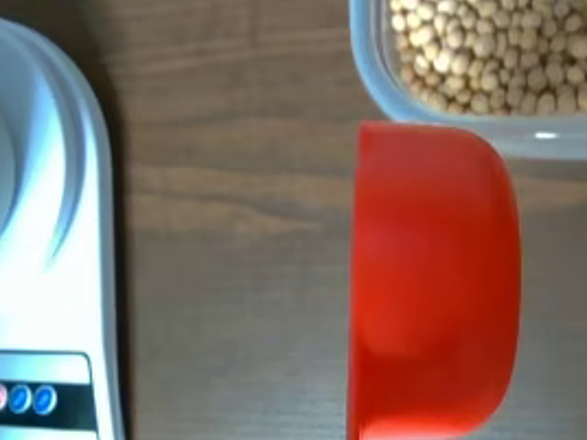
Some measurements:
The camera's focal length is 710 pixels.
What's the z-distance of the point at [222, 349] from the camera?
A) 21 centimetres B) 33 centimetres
B)
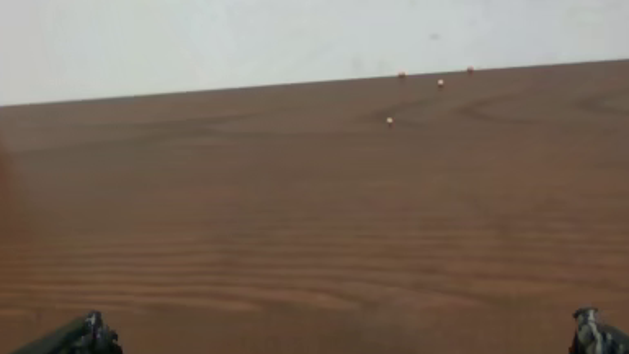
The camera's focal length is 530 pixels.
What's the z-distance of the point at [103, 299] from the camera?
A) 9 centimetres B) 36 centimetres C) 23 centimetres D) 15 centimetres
B)
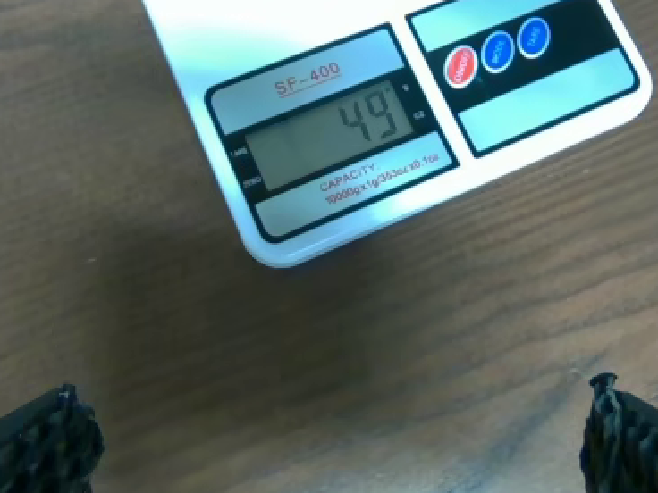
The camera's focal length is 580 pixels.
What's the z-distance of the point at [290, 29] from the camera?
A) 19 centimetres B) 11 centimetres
A)
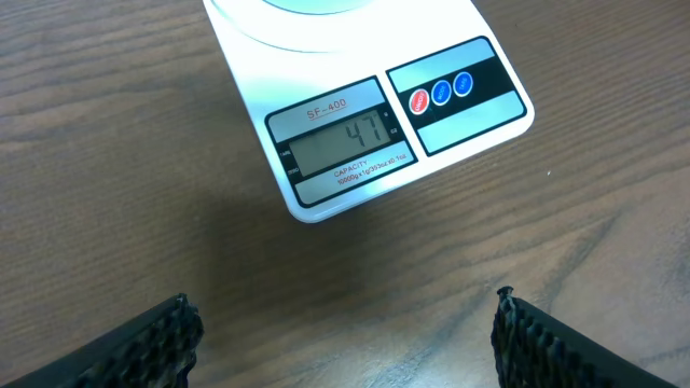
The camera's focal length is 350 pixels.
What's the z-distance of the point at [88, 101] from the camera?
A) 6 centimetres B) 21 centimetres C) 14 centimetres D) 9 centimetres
B)
